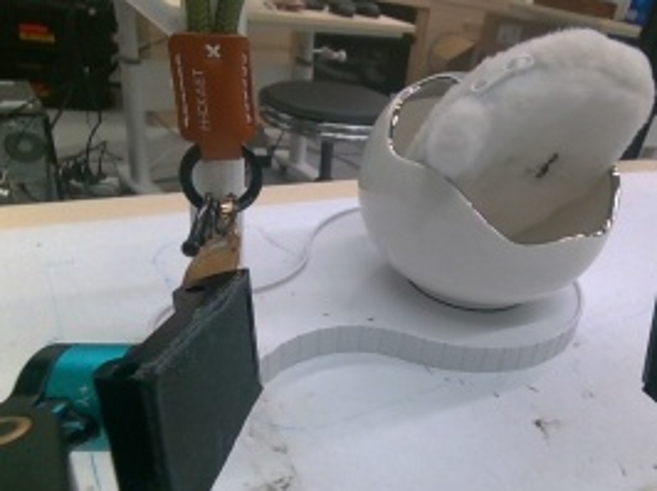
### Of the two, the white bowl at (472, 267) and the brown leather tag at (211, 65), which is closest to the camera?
brown leather tag

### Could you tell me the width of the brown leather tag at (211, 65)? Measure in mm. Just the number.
24

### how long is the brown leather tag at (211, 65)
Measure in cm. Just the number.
4.0

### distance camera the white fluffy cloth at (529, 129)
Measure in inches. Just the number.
8.7

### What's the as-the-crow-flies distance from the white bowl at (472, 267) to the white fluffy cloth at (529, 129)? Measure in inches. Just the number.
2.5

